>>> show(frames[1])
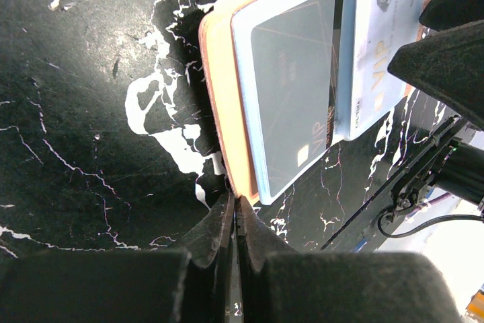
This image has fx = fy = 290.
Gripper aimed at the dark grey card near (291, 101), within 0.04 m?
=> nope
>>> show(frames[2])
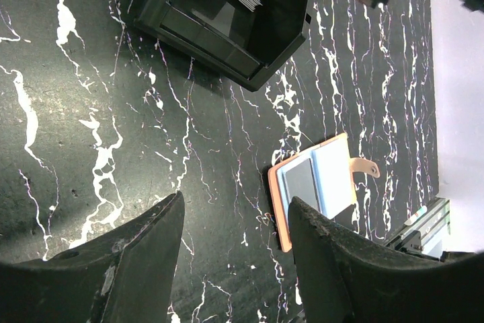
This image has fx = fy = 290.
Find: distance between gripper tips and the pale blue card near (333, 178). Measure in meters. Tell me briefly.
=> Looks like 0.273 m.
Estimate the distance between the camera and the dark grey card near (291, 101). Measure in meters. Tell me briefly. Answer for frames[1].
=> 0.126 m or so.
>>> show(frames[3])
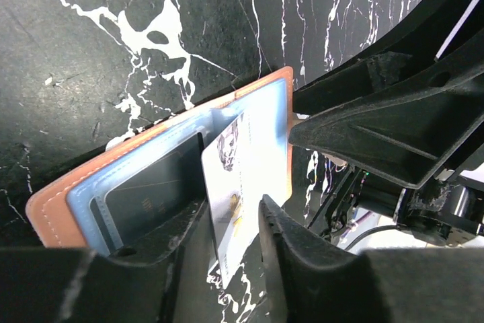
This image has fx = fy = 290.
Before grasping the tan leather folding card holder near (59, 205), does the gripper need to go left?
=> yep
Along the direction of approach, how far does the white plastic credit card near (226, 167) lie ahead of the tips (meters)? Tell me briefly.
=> 0.007 m along the approach axis.
